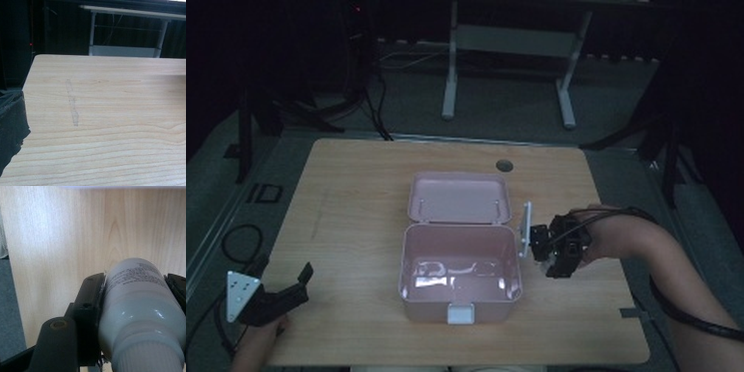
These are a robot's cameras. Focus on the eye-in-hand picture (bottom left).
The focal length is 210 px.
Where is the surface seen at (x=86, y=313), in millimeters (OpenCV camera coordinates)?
(-2, 12, 75)

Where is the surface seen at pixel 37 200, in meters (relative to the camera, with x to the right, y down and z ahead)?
(-0.060, -0.085, 0.236)

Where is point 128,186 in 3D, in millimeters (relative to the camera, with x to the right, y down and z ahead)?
(39, -101, 226)

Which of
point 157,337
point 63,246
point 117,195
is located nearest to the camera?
point 157,337

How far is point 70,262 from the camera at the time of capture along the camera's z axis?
0.853ft

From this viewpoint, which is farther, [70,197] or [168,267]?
[168,267]

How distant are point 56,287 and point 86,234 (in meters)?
0.08

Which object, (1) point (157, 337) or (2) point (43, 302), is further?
(2) point (43, 302)

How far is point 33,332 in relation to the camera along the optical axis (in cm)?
30.0

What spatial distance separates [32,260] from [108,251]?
92 millimetres

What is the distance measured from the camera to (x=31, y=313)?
0.29m

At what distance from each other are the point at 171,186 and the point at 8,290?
0.81m

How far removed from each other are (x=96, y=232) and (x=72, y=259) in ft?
0.14

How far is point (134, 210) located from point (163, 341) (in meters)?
0.20

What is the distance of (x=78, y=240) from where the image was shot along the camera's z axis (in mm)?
250

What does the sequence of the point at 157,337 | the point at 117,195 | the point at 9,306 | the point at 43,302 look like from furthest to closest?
the point at 9,306
the point at 43,302
the point at 117,195
the point at 157,337

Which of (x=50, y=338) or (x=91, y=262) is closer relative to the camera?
(x=50, y=338)

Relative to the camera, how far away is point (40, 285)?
0.27m

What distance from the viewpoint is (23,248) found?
0.26 m

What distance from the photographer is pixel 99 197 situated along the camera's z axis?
0.759ft

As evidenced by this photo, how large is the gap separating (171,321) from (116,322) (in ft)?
0.06

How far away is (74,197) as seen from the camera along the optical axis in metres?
0.23

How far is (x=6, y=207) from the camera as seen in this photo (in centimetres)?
24.0
